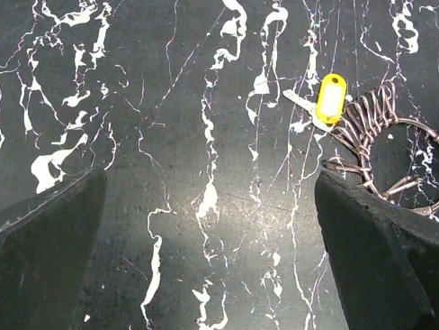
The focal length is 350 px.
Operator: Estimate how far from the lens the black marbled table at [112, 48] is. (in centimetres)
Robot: 30.6
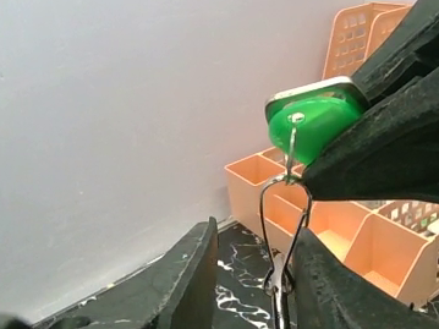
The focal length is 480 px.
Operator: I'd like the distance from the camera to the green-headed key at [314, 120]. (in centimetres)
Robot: 11.2
